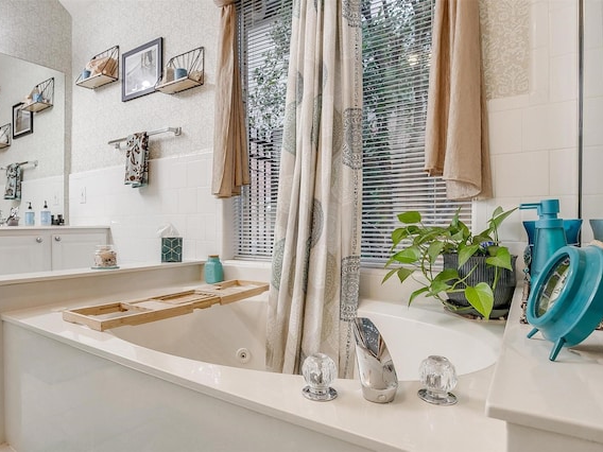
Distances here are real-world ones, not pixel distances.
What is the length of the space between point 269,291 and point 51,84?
265 cm

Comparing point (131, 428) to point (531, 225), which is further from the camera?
point (531, 225)

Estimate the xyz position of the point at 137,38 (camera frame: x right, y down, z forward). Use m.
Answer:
(-1.15, -1.31, 2.58)

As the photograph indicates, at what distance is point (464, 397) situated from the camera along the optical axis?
68 centimetres

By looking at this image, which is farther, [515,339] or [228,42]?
[228,42]

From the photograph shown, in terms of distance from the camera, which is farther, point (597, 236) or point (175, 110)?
point (175, 110)

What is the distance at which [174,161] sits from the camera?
2349mm

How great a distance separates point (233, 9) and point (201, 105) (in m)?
0.56

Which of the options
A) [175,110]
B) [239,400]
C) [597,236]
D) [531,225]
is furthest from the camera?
[175,110]

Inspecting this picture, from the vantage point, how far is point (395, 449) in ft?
1.76

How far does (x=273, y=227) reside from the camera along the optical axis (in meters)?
2.07

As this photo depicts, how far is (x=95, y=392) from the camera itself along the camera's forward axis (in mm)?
1009

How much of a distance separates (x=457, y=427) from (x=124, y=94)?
112 inches

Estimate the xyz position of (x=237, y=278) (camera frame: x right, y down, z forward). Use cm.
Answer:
(-36, 30, 209)

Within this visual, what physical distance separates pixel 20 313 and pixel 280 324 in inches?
39.4

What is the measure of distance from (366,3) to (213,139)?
104cm

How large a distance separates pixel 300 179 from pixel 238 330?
775 millimetres

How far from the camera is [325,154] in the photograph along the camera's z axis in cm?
154

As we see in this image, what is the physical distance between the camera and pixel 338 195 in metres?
1.57

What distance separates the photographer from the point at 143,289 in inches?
74.3

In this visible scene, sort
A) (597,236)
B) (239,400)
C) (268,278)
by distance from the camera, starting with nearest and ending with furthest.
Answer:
(239,400) → (597,236) → (268,278)

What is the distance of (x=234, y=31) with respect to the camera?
206 cm

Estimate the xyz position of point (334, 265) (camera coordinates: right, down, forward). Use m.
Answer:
(0.14, 0.17, 1.54)
